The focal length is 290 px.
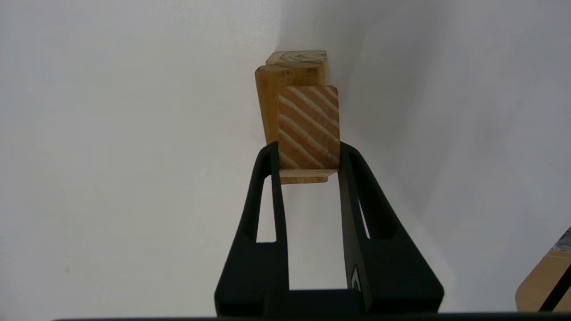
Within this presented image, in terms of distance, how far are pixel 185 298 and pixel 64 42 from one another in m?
0.250

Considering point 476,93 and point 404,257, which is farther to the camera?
point 476,93

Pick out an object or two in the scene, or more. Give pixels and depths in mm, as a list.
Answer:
- triangular building block [307,127]: 111 mm

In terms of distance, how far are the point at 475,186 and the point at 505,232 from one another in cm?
5.1

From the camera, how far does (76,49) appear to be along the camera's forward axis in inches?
6.76

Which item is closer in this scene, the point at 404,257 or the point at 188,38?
the point at 404,257

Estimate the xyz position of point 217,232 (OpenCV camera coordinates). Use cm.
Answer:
(-6.0, 5.7, 24.0)

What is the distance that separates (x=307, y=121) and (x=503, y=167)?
5.87 inches

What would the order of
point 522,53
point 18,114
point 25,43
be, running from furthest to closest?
point 18,114, point 25,43, point 522,53

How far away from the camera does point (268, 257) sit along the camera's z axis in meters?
0.076

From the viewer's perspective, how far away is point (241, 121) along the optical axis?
18.5cm

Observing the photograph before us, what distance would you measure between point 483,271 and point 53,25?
0.345m

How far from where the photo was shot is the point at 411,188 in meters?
0.197

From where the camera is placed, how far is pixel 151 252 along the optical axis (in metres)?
0.264

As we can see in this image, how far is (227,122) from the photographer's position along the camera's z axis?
0.612ft

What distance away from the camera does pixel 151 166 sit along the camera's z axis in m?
0.212

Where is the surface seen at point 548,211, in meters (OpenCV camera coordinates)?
(0.177, 0.032, 0.195)

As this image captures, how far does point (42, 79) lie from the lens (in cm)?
18.4
